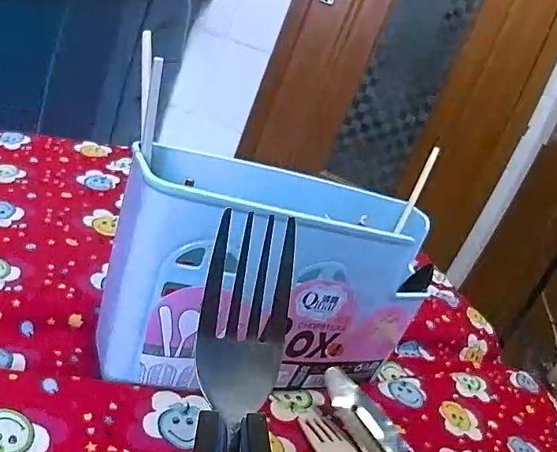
pixel (535,68) rearward offset from pixel (327,431)	45.9 inches
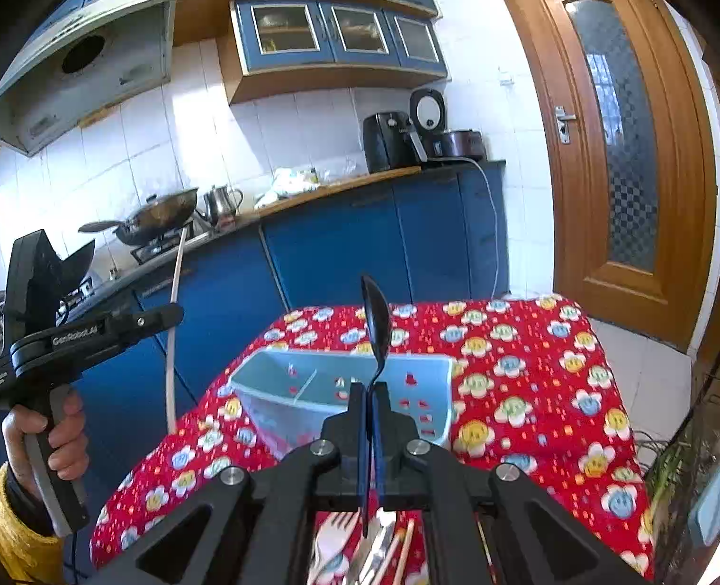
pixel (311,279) rearward offset from pixel (459,417)	23.4 inches
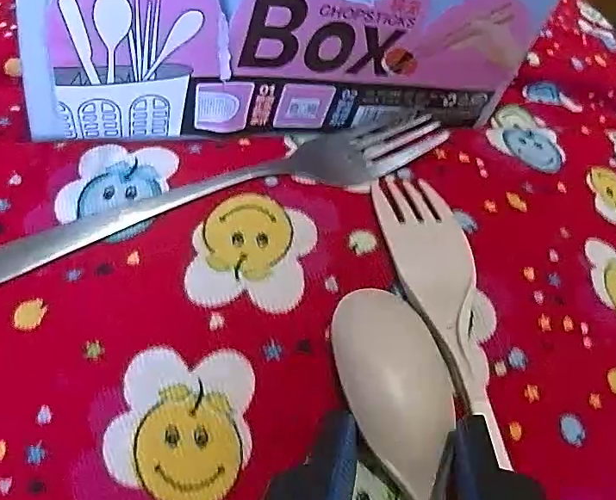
pixel (33,99) rearward offset from pixel (79,358)	1.3 inches
